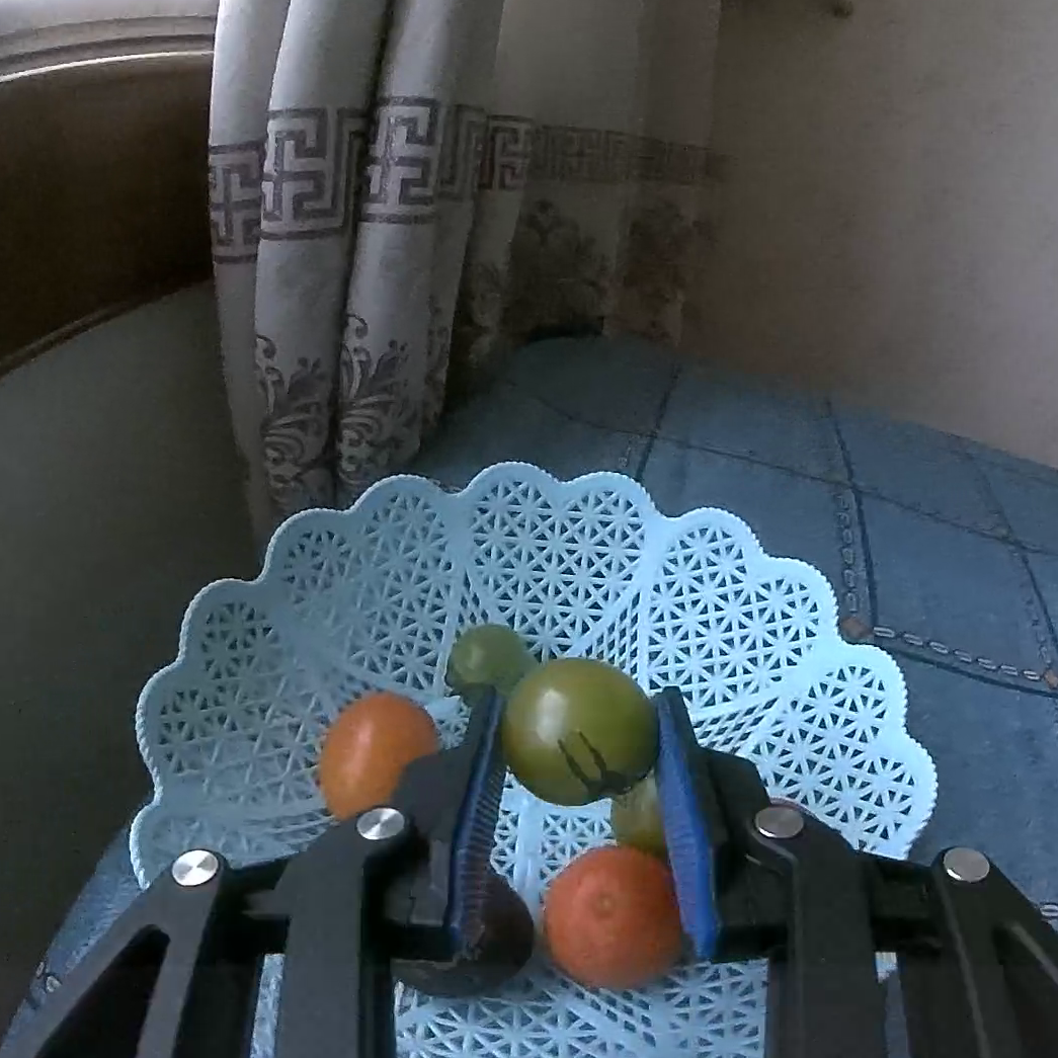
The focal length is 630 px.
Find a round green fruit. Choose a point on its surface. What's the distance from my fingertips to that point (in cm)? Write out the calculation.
Where the fingertips would meet: at (575, 716), depth: about 13.1 cm
Round green fruit: at (580, 744), depth: about 10.5 cm
Ahead = object depth - fingertip depth = 10.5 - 13.1 = -2.6 cm
Right of the fingertips: about 0.1 cm
Down from the fingertips: about -0.2 cm
Distance = sqrt(ahead^2 + right^2 + down^2) = sqrt((-2.6)^2 + 0.1^2 + (-0.2)^2) = 2.6 cm
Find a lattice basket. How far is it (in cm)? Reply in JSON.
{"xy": [745, 638], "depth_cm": 21.7}
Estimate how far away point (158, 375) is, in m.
0.229
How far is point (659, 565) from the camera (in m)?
0.232
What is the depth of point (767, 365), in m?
1.109
